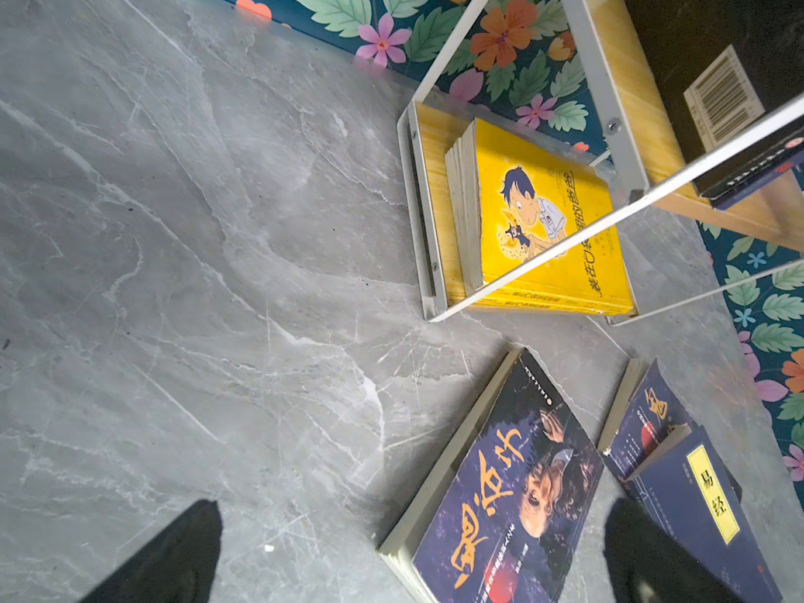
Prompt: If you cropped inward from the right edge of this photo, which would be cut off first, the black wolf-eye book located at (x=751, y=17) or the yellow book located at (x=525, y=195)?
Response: The black wolf-eye book.

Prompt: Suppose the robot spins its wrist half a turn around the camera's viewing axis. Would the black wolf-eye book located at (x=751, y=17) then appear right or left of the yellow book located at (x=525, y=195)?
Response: Left.

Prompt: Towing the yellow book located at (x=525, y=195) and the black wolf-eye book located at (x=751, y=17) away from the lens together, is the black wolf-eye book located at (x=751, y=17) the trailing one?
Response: Yes.

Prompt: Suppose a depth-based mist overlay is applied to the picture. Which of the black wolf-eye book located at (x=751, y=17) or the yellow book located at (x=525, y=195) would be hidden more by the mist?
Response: The yellow book.

